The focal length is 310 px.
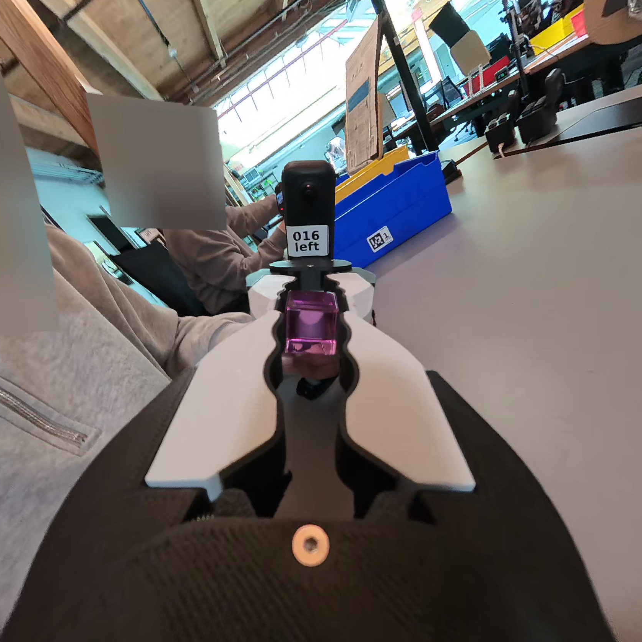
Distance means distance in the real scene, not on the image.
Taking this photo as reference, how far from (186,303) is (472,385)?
1240 millimetres

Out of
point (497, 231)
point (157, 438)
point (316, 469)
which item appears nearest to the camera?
point (157, 438)

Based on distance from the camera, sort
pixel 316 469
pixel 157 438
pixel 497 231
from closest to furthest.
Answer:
pixel 157 438 → pixel 316 469 → pixel 497 231

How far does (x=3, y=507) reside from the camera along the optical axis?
0.158 meters

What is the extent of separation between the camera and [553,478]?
152 millimetres

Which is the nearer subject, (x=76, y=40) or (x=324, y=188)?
(x=324, y=188)

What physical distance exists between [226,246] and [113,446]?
109.0cm

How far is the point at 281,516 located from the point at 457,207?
1.818 feet

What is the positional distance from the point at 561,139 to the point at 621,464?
1.997 feet

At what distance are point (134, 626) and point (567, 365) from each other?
240 millimetres

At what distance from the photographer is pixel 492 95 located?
2307mm

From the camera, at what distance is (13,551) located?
0.496ft

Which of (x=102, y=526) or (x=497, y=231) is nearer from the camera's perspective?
(x=102, y=526)

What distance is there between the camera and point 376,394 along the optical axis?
8.6 centimetres

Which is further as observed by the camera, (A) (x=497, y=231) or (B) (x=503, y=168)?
(B) (x=503, y=168)

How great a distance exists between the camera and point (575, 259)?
0.906 ft

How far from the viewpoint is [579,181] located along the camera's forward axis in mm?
391

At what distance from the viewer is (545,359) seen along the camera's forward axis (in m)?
0.210

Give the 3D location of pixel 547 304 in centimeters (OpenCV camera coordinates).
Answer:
(17.9, -1.2, 25.0)

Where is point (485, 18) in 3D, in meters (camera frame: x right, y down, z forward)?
(2.470, -4.538, 4.917)

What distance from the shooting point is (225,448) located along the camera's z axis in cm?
6.9

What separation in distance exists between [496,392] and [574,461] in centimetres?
6.1

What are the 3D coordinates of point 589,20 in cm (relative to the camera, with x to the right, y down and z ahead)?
(26.2, -29.3, 32.2)
